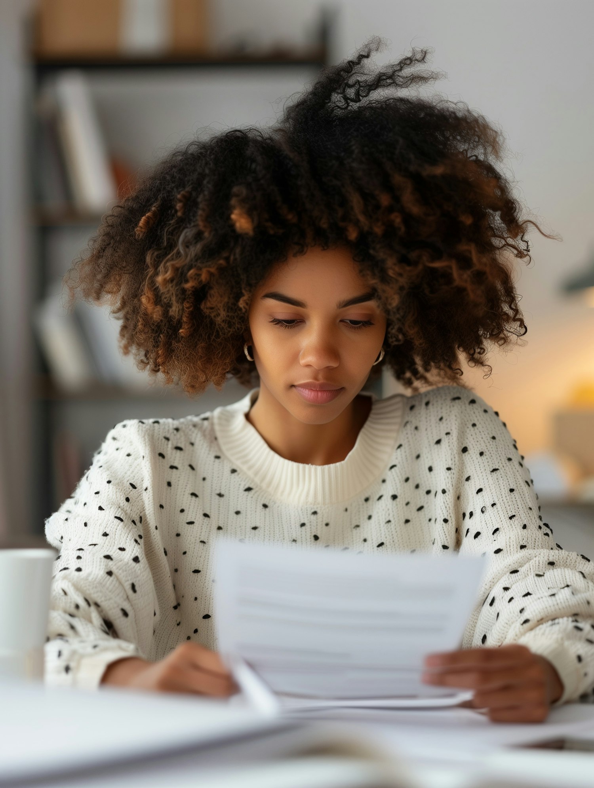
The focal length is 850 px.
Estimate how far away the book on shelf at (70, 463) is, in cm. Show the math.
Edge pixels: (58, 431), (58, 506)
Actual size ≈ 24.6 cm
Apparent size = 506 − 431 = 75 px
Distance from the camera = focal length × actual size ÷ apparent size = 850 × 24.6 ÷ 75 = 278.8 cm
